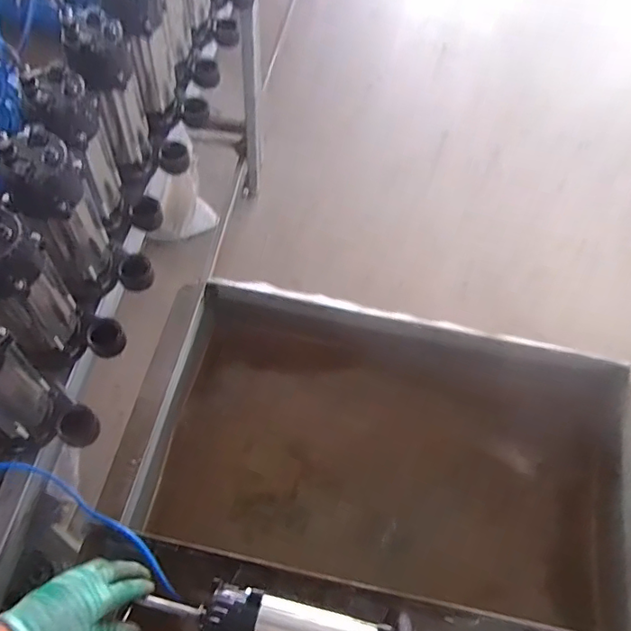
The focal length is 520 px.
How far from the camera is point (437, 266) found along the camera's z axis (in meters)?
1.966

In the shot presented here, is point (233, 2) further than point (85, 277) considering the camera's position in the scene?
Yes

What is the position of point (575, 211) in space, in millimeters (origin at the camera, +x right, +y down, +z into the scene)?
(944, -346, 2118)

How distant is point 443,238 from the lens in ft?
6.531

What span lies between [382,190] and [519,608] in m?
1.605

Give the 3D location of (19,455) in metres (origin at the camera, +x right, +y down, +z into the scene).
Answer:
(-0.421, 0.200, 0.686)

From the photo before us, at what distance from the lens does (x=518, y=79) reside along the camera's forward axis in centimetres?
248.1

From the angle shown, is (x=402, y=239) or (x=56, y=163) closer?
(x=56, y=163)

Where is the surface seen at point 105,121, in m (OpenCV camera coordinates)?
(-0.339, -0.293, 0.886)

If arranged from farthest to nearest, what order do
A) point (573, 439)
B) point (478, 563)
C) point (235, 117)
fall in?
point (235, 117) → point (573, 439) → point (478, 563)

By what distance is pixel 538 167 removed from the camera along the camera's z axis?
2.201 m

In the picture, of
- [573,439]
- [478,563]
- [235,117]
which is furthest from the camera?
[235,117]

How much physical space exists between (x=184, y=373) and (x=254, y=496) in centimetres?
26.1

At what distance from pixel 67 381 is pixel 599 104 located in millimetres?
2504

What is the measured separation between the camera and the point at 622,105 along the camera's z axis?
2.524 m

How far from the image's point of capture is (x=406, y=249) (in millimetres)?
1977

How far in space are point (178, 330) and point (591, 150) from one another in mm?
2084

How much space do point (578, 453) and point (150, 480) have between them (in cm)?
69.3

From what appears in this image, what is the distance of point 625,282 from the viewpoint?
2007mm

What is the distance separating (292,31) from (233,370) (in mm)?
1850

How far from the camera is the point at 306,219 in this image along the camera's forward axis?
201.8 cm

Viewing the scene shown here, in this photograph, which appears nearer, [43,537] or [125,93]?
[43,537]

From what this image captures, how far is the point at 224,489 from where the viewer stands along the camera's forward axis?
2.932ft
